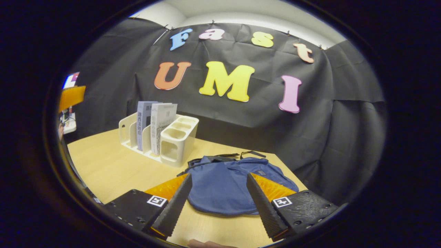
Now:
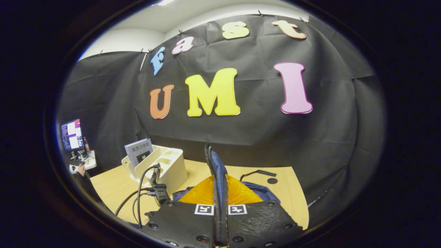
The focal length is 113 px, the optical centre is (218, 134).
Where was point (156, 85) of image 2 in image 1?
[170, 59]
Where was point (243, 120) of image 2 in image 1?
[249, 107]
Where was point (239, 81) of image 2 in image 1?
[253, 78]
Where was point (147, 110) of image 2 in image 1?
[152, 79]
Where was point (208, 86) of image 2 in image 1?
[228, 74]
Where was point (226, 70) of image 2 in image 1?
[246, 67]
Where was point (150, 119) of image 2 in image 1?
[151, 88]
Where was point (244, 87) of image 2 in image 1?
[255, 84]
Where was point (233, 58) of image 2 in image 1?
[253, 60]
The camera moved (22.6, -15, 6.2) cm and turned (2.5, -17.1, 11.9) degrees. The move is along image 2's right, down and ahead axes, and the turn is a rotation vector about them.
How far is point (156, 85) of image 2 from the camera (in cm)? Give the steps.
In image 1: (170, 59)
Lens distortion: too large to triangulate
Depth ≈ 81.0 cm
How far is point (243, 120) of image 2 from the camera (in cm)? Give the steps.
In image 1: (249, 107)
Lens distortion: too large to triangulate
Depth ≈ 56.6 cm
